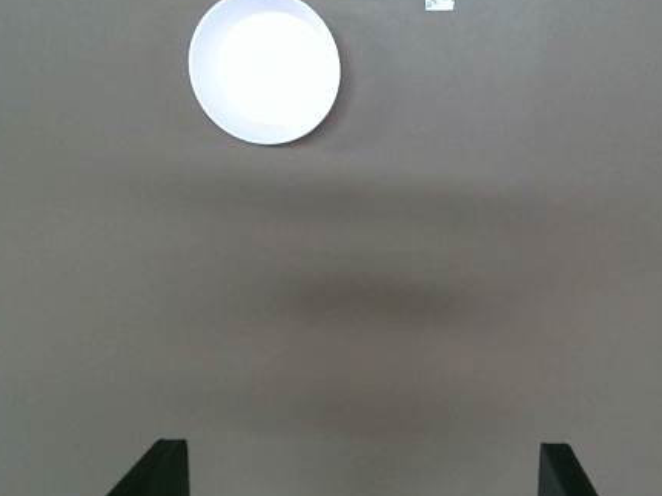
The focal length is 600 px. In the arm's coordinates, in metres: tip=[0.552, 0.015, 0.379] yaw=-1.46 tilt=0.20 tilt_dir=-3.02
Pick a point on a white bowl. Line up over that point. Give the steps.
White bowl: at (264, 65)
Going straight down, the gripper lands at: (390, 176)
Gap right in the image ~ -0.107 m
Gap up in the image ~ 0.098 m
Image right, in the arm's axes = (cos(yaw), sin(yaw)) = (cos(-1.46), sin(-1.46)) = (0.111, -0.994)
Image up, in the arm's axes = (-sin(yaw), cos(yaw)) = (0.994, 0.111)
Move = gap right * image right + gap up * image up = -0.107 * (0.111, -0.994) + 0.098 * (0.994, 0.111) = (0.086, 0.117) m
New position = tip + move = (0.552, 0.015) + (0.086, 0.117) = (0.638, 0.132) m
Distance to move = sqrt(0.086**2 + 0.117**2) = 0.145 m
Lined up before the move (within 0.02 m)? 0.145 >= 0.02, so no
